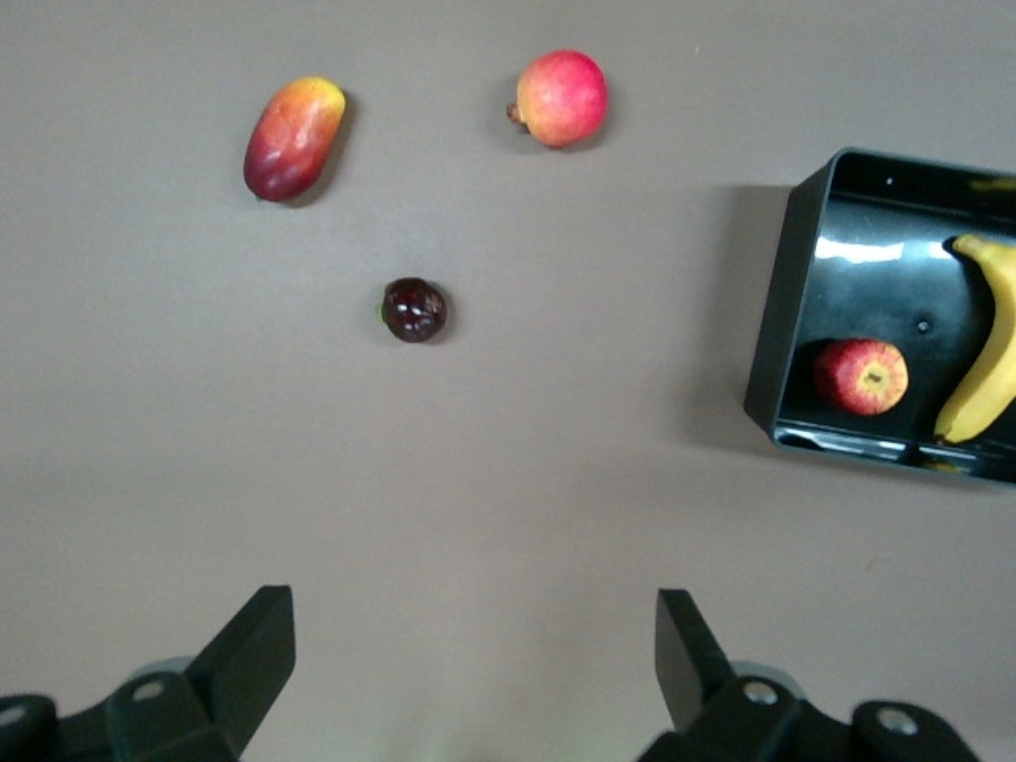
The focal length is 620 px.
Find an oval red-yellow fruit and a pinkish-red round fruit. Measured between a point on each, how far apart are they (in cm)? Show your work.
Oval red-yellow fruit: at (297, 126), depth: about 53.4 cm
Pinkish-red round fruit: at (562, 96), depth: about 50.3 cm
Gap in the image plane: about 22.9 cm
Depth gap = 53.4 - 50.3 = 3.1 cm
Total distance = sqrt(gap in the image plane^2 + depth gap^2) = sqrt(22.9^2 + 3.1^2) = 23.1 cm
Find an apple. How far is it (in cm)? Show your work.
Location: (859, 372)
Edges: (861, 337), (861, 415)
Span in pixels = 415 - 337 = 78 px
Physical span: about 6.8 cm
Depth = focal length * physical span / span in pixels = 620 * 6.8 / 78 = 54.1 cm
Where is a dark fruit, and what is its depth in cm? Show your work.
Location: (415, 308)
Edges: (388, 284), (436, 332)
Span in pixels = sqrt((436 - 388)^2 + (332 - 284)^2) = 68 px
Physical span: about 6.2 cm
Depth = focal length * physical span / span in pixels = 620 * 6.2 / 68 = 56.5 cm
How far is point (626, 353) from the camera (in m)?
0.601
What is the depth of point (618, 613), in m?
0.640
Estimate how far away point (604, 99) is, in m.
0.522
